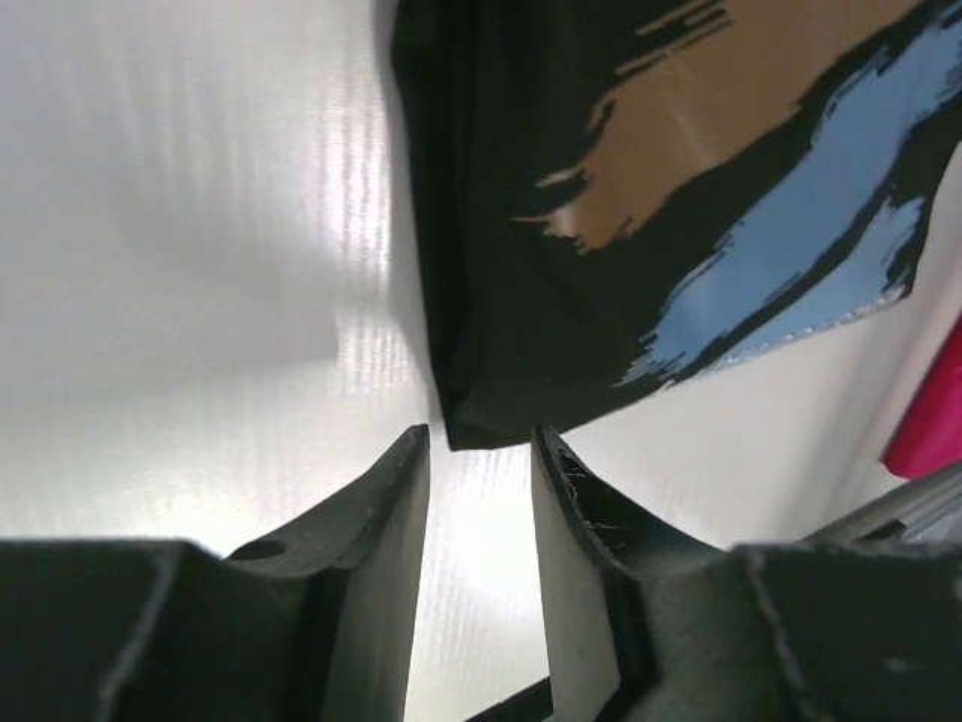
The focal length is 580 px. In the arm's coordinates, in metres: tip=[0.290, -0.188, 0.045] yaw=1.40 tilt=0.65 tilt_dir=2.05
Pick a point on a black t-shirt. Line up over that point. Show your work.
Black t-shirt: pixel (504, 286)
Where the gripper would land: (418, 369)
Error right in the image: about 0.015 m
Error up in the image: about 0.031 m
Image right, in the arm's axes = (cos(yaw), sin(yaw)) = (cos(1.40), sin(1.40)) = (0.170, 0.985)
Image up, in the arm's axes = (-sin(yaw), cos(yaw)) = (-0.985, 0.170)
Move = error right * image right + error up * image up = 0.015 * (0.170, 0.985) + 0.031 * (-0.985, 0.170) = (-0.028, 0.020) m
New position = tip + move = (0.290, -0.188) + (-0.028, 0.020) = (0.262, -0.168) m
Distance to move = sqrt((-0.028)^2 + 0.020^2) = 0.034 m
Lined up already (within 0.02 m)? 0.034 >= 0.02, so no
